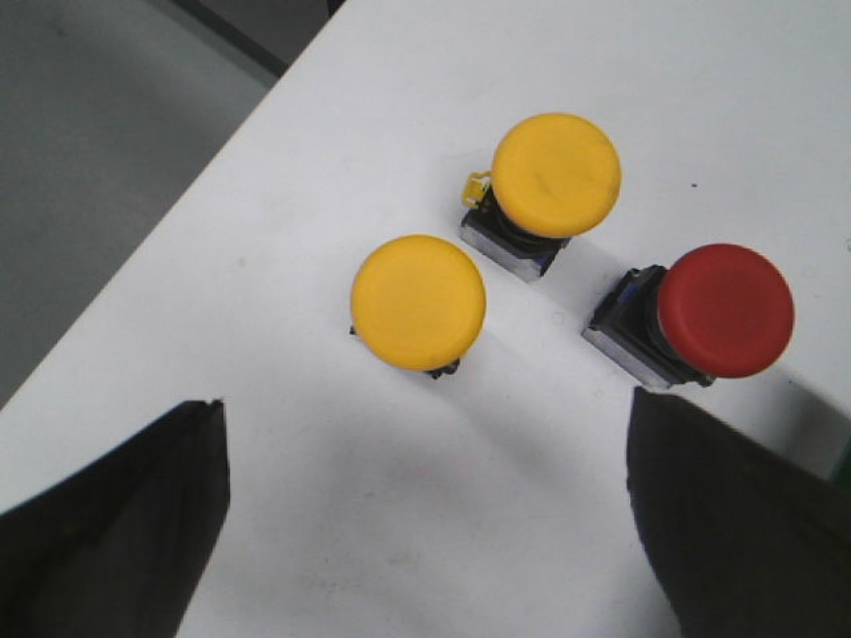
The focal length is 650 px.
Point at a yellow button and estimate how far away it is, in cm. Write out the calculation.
Position in the image: (418, 291)
Edges: (418, 235), (418, 370)
Span in pixels = 370 - 235 = 135 px
Real span ≈ 3.8 cm
Depth = focal length × real span / span in pixels = 650 × 3.8 / 135 = 18.3 cm
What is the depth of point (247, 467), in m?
0.242
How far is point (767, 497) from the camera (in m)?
0.077
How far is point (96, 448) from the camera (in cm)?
24.0
